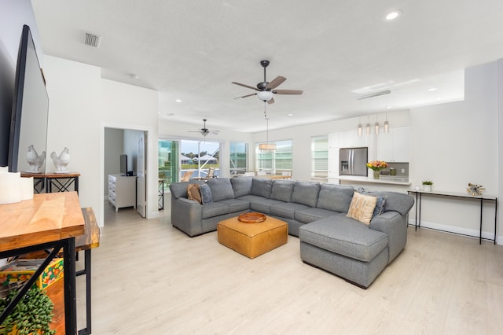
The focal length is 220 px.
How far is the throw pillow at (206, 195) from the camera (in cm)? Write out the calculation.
Endpoints: (203, 183), (207, 203)
Physical size ≈ 38.1 cm
Size in pixels = sqrt((207 - 203)^2 + (203 - 183)^2) = 20 px
Depth = focal length * physical size / size in pixels = 220 * 38.1 / 20 = 419.1 cm
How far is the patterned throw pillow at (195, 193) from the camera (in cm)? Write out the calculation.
Endpoints: (196, 183), (199, 203)
Physical size ≈ 37.9 cm
Size in pixels = sqrt((199 - 196)^2 + (203 - 183)^2) = 20 px
Depth = focal length * physical size / size in pixels = 220 * 37.9 / 20 = 416.9 cm
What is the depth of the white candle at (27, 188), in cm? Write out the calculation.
Endpoints: (26, 177), (27, 199)
Physical size ≈ 9.9 cm
Size in pixels = sqrt((27 - 26)^2 + (199 - 177)^2) = 22 px
Depth = focal length * physical size / size in pixels = 220 * 9.9 / 22 = 99.0 cm
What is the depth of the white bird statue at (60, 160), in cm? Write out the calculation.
Endpoints: (64, 147), (64, 172)
Physical size ≈ 36.4 cm
Size in pixels = 172 - 147 = 25 px
Depth = focal length * physical size / size in pixels = 220 * 36.4 / 25 = 320.3 cm
